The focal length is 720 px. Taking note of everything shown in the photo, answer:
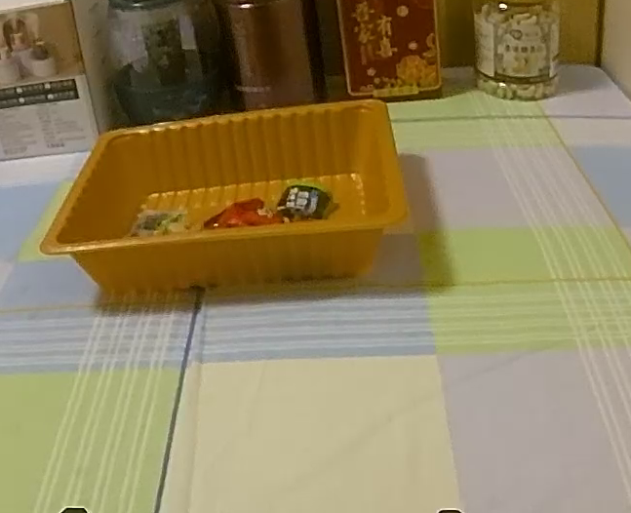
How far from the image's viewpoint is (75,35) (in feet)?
2.348

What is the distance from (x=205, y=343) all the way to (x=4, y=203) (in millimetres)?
341

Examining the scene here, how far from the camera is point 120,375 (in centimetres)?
49.2

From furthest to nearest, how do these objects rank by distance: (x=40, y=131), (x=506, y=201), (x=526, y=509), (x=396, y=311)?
(x=40, y=131) → (x=506, y=201) → (x=396, y=311) → (x=526, y=509)

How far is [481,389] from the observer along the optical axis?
449 mm

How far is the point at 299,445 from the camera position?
424mm

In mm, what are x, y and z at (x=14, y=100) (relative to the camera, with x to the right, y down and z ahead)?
(-332, -182, 757)

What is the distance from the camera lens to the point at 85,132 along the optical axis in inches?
30.77

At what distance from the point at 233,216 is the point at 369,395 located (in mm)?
189

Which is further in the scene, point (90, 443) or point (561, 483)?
point (90, 443)

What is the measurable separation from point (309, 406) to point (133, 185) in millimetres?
333

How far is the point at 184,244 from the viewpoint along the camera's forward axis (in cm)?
52.1

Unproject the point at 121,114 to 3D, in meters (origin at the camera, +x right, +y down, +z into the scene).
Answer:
(-0.227, -0.172, 0.836)

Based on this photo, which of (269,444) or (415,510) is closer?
(415,510)

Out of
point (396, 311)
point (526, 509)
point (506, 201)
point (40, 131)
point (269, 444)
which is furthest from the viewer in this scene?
point (40, 131)

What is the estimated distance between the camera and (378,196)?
0.589 m

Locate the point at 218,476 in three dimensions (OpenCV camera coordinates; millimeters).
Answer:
(-56, 128, 410)

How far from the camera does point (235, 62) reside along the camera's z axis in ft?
2.592

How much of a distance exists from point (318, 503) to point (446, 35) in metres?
0.647

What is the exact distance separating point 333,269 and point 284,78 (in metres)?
0.321

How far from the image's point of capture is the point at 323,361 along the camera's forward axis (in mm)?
483

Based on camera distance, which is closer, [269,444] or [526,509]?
[526,509]

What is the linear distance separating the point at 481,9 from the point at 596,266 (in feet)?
1.205
